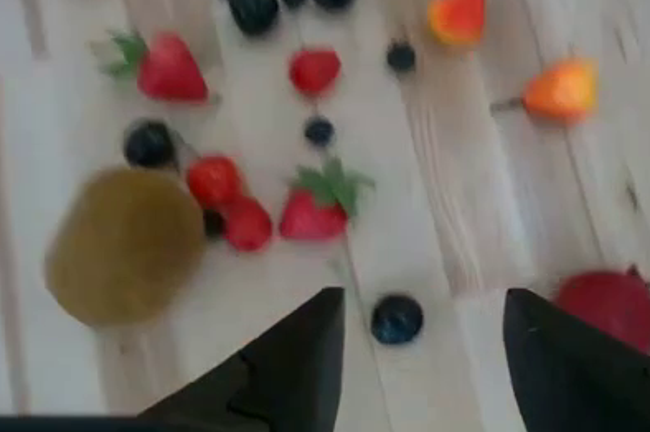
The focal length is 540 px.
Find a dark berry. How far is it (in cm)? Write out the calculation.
Location: (396, 317)
Endpoints: (370, 319), (423, 319)
Size in pixels = 423 − 370 = 53 px
Physical size ≈ 2.5 cm
Depth = focal length × physical size / size in pixels = 540 × 2.5 / 53 = 25.5 cm
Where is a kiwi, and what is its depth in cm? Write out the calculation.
Location: (124, 243)
Endpoints: (71, 313), (180, 178)
Size in pixels = √((180 − 71)² + (313 − 178)²) = 174 px
Physical size ≈ 7.4 cm
Depth = focal length × physical size / size in pixels = 540 × 7.4 / 174 = 23.0 cm
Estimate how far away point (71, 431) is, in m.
0.036
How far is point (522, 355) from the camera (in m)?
0.096
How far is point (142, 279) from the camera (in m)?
0.231
